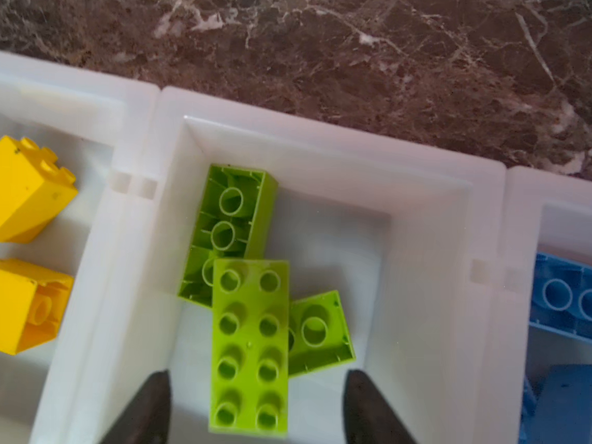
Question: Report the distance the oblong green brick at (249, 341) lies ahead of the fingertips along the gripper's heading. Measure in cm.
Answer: 4.0 centimetres

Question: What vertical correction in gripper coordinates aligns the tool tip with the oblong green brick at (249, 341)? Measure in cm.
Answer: 2.8 centimetres down

